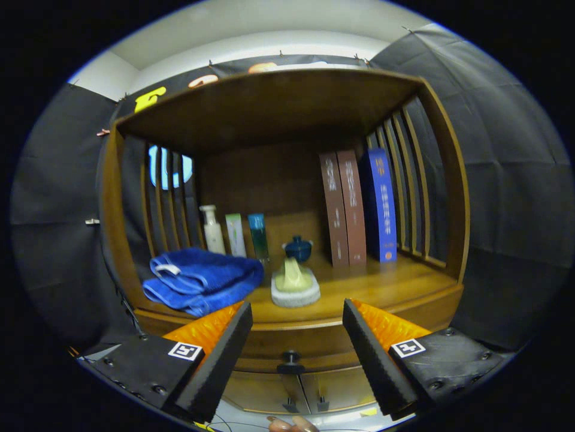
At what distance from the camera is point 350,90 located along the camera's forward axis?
28.3 centimetres

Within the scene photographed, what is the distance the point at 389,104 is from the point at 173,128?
0.479 m

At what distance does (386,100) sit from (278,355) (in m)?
0.558

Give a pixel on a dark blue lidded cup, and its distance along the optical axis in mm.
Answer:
[297, 248], 454 mm

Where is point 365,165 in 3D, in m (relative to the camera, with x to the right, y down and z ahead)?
(0.172, -0.132, 0.402)

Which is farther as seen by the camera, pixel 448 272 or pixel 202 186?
pixel 202 186

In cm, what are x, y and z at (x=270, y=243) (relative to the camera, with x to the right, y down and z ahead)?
(-5.2, 9.7, 58.9)

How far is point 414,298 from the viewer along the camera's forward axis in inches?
8.22

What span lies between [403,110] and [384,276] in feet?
1.308

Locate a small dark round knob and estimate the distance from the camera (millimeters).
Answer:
(291, 362), 182 millimeters

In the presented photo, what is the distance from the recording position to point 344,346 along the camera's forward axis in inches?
7.59

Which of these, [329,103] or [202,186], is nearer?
[329,103]

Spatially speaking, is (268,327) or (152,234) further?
(152,234)

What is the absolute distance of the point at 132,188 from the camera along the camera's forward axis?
35.56 inches

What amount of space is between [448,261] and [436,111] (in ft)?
0.949

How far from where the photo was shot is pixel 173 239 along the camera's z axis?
427 millimetres

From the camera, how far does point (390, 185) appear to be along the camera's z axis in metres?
0.360

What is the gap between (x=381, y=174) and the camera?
362 millimetres

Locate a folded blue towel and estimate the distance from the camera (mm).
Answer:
(201, 280), 260 mm

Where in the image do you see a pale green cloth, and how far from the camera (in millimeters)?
(296, 284), 273 millimeters

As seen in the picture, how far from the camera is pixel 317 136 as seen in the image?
544 mm
